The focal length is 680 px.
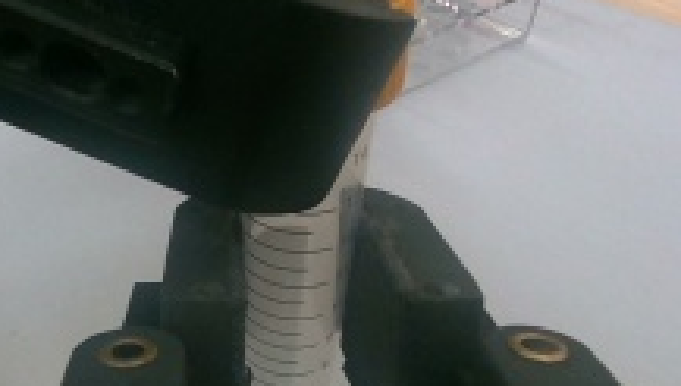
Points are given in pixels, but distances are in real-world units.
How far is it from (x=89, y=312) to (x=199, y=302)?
0.551ft

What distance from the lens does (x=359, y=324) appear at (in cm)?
8.9

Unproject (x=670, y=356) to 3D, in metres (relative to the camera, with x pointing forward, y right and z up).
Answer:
(0.231, 0.104, -0.053)

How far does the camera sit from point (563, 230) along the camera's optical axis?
27.6 centimetres

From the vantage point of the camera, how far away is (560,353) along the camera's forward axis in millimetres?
75

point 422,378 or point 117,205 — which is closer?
point 422,378

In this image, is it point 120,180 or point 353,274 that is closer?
point 353,274

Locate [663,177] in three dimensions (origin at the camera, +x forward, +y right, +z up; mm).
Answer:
(310, 134, 6)

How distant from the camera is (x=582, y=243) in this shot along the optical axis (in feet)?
0.891

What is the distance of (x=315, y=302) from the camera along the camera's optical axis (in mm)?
87

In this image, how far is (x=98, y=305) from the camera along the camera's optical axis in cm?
22.5

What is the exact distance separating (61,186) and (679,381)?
0.235 m

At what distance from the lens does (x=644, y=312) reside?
9.67 inches

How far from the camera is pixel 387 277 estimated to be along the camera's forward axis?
81mm

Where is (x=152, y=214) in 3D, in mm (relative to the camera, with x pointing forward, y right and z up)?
(265, -75, -9)

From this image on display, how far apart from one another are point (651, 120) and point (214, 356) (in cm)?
31.8

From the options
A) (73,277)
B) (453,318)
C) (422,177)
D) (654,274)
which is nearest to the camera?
(453,318)

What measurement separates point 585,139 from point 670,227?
2.38 inches

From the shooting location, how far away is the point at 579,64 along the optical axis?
0.385m

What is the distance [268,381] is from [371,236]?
1.09 inches

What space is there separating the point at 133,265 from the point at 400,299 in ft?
0.608

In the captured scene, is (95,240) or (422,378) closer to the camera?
(422,378)

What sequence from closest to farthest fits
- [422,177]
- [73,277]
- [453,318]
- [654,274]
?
[453,318] → [73,277] → [654,274] → [422,177]
